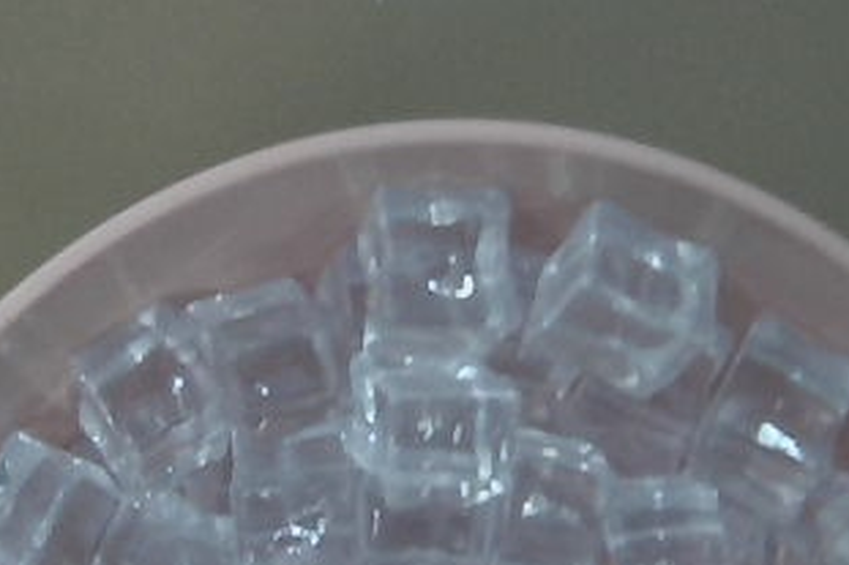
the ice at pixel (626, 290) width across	29mm.
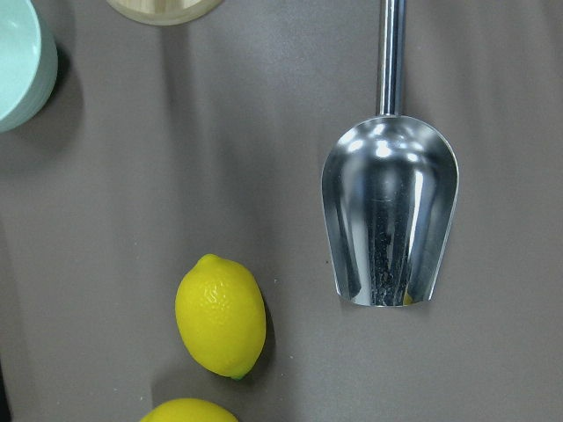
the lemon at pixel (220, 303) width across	69mm.
